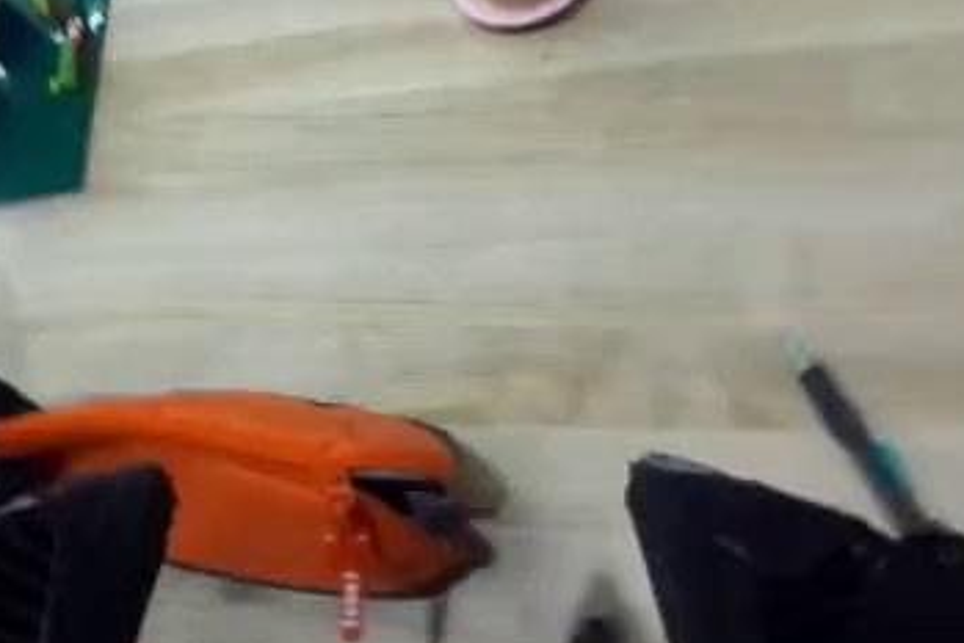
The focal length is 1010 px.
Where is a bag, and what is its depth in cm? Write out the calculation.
Position in the image: (233, 481)
Endpoints: (90, 399), (471, 570)
Apparent span = sqrt((471 - 90)^2 + (570 - 399)^2) = 418 px
Actual span ≈ 18.0 cm
Depth = focal length * actual span / apparent span = 1010 * 18.0 / 418 = 43.5 cm
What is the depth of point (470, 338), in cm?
47.7
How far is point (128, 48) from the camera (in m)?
0.617
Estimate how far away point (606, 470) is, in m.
0.435
